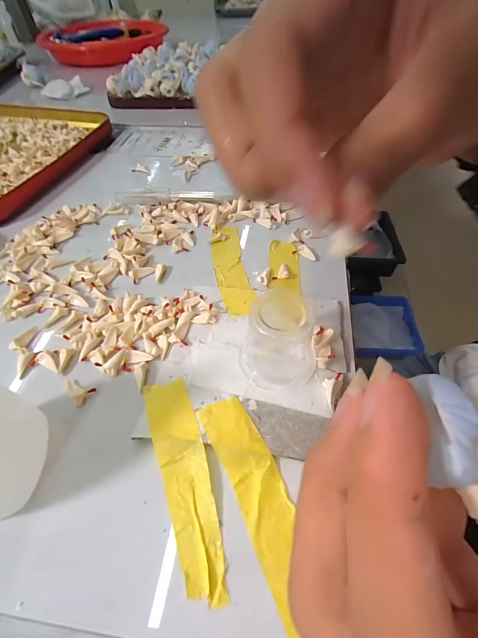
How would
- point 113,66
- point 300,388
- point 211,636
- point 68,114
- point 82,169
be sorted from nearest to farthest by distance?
point 211,636
point 300,388
point 82,169
point 68,114
point 113,66

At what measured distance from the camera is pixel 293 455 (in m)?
0.129

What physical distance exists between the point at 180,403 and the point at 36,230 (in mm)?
176

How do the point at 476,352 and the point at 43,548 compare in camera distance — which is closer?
the point at 43,548

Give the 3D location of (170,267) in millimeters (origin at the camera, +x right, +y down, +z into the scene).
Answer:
(-46, -34, 208)

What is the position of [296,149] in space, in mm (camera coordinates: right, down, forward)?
(14, -40, 73)

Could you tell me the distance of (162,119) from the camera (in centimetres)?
38.7

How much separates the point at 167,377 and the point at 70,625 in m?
0.089

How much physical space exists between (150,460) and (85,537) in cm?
3.3

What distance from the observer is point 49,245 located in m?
0.221

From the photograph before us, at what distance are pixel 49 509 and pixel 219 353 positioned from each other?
0.092 metres

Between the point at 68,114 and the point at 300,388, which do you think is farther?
the point at 68,114

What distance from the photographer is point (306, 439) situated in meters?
0.133

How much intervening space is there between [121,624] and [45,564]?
35mm

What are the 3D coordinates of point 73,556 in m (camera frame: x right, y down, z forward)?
(-0.060, 0.086, 0.116)

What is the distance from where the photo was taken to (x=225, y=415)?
0.139 meters

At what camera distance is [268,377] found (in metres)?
0.147

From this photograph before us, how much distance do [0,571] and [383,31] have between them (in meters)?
0.211

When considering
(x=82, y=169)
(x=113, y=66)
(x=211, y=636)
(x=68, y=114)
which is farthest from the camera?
(x=113, y=66)

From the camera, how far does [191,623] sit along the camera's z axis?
102 mm

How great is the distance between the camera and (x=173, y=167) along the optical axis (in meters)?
0.293

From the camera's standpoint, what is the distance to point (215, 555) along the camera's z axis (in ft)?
0.367

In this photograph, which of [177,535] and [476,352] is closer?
[177,535]
